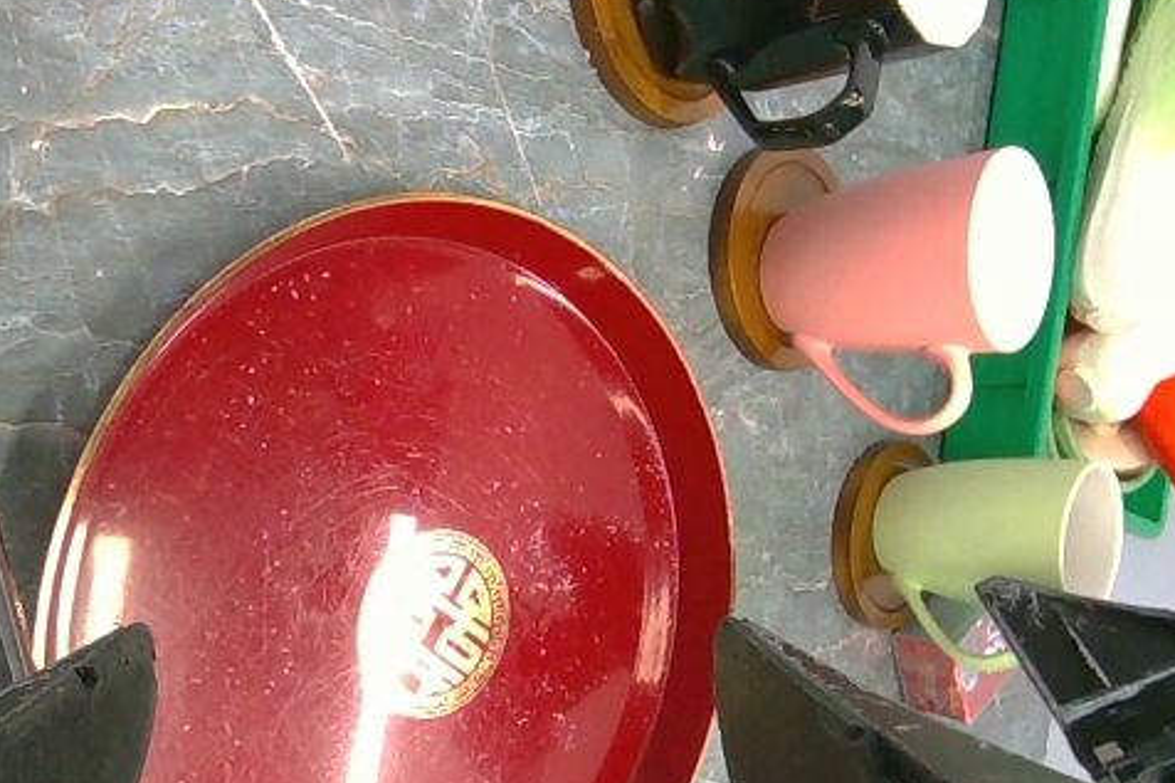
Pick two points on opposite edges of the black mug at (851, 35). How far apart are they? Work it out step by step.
Real size ≈ 12.0 cm
Endpoints: (647, 35), (971, 35)
Size in the image = 971 − 647 = 324 px
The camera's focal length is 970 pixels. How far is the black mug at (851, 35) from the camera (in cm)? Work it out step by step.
Distance from the camera = focal length × real size / size in the image = 970 × 12.0 / 324 = 35.9 cm
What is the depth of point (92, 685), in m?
0.123
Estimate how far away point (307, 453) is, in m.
0.321
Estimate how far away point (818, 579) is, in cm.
52.9
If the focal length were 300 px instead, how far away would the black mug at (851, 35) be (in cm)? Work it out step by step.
Distance from the camera = focal length × real size / size in the image = 300 × 12.0 / 324 = 11.1 cm
